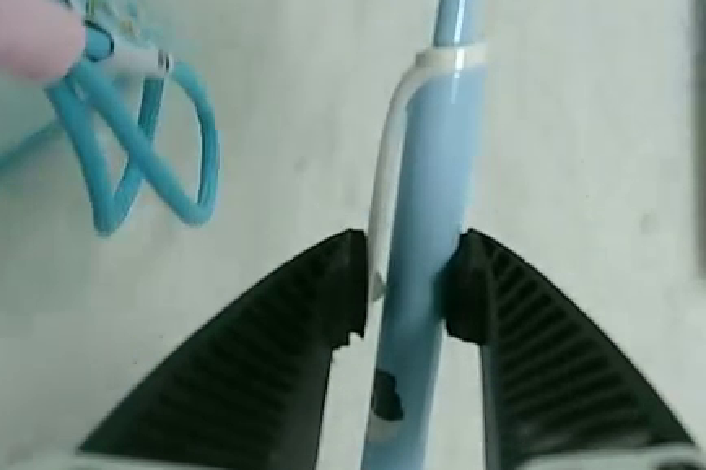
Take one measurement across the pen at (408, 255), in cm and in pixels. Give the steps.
Physical span: about 1.5 cm
Edges: (368, 249), (447, 261)
Span in the image = sqrt((447 - 368)^2 + (261 - 249)^2) = 80 px
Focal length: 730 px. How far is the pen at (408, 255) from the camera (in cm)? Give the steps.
Distance = focal length * physical span / span in the image = 730 * 1.5 / 80 = 13.7 cm
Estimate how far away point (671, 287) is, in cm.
25.8
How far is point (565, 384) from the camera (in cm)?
9.7
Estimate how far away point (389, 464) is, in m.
0.142
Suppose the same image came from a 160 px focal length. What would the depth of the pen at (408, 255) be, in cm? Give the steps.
Distance = focal length * physical span / span in the image = 160 * 1.5 / 80 = 3.0 cm
